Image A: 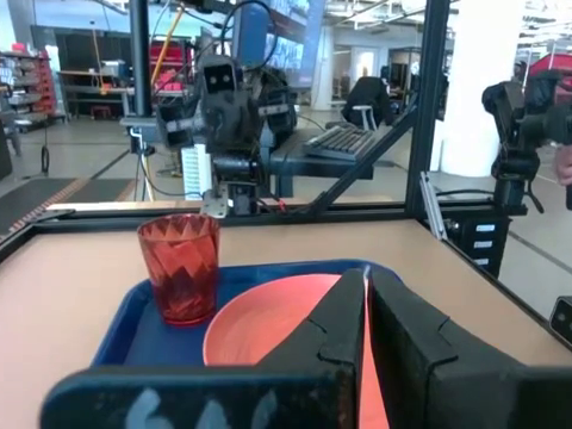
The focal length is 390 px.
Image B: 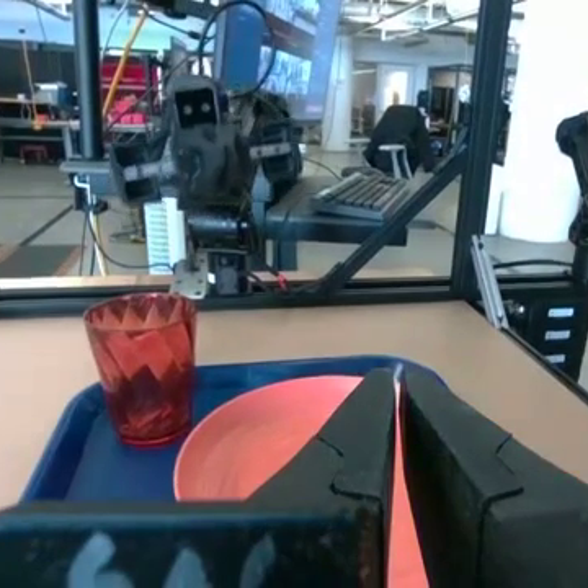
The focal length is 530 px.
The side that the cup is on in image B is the left.
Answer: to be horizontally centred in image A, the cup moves right.
